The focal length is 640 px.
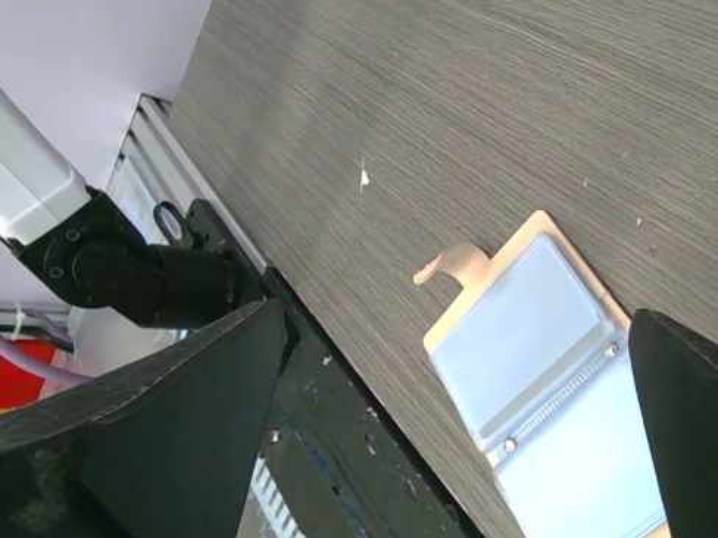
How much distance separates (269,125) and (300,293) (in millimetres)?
146

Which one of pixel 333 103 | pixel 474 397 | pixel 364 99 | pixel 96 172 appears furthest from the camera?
pixel 96 172

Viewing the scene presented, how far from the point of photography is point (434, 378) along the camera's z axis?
352mm

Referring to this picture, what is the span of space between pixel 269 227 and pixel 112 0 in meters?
0.322

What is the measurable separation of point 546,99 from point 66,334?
67.1 cm

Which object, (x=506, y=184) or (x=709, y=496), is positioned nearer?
(x=709, y=496)

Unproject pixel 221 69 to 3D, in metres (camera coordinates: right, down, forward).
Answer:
(-0.121, -0.180, 0.593)

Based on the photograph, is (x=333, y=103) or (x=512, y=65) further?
(x=333, y=103)

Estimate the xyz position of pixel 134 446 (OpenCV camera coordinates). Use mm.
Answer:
(-29, 23, 91)

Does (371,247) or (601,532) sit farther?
(371,247)

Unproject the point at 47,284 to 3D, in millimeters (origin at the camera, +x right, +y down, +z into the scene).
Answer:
(-186, 9, 421)

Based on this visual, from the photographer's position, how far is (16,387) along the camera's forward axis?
0.835 metres

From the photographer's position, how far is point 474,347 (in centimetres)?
32.0

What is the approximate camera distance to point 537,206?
0.308m

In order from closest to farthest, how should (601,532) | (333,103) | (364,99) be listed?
(601,532) < (364,99) < (333,103)

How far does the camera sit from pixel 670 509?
0.113m

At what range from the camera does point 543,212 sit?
0.993ft

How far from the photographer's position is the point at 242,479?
132mm

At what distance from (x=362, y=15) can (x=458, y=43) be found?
102mm

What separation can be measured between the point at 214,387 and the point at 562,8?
27.6cm

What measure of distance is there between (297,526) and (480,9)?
34.2 centimetres

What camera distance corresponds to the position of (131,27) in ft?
2.214

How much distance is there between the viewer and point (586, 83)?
0.960 ft
